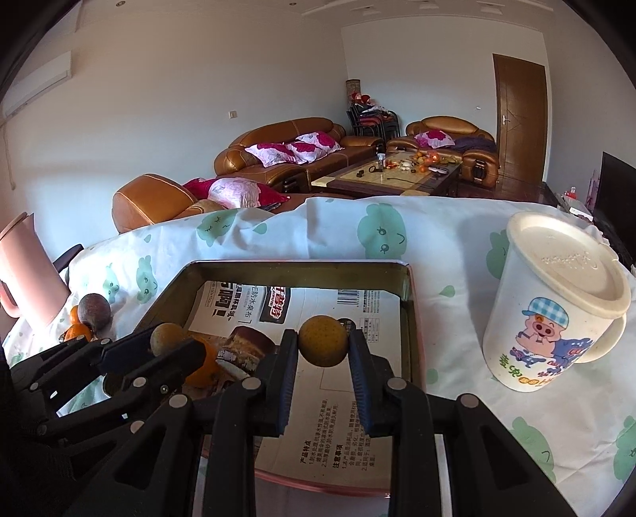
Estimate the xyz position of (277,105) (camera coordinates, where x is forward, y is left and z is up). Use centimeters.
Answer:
(262.8, 57.5, 223.0)

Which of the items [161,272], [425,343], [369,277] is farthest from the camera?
[161,272]

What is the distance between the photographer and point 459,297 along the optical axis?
7.23 inches

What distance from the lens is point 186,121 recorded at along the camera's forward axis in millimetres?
1861

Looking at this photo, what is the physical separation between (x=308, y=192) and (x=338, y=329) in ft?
7.411

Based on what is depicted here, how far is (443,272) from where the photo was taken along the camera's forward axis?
0.193 meters

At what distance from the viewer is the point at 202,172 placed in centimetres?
225.2

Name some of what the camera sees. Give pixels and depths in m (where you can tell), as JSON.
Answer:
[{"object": "lidded cartoon mug", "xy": [557, 302]}, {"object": "yellowish round fruit", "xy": [323, 340], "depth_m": 0.112}]

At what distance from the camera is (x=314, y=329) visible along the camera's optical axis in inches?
4.53

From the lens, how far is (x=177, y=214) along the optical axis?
1.012m

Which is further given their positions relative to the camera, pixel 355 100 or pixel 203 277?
pixel 355 100

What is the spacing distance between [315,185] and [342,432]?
1.616 m

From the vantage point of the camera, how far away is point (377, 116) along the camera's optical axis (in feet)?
10.391

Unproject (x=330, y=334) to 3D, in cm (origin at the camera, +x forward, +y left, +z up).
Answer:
(11.4, -0.4, -2.9)

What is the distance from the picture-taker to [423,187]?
1.322 metres

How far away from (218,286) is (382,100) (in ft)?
14.809

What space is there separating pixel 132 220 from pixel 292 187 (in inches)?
54.02

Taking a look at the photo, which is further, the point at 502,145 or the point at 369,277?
the point at 502,145
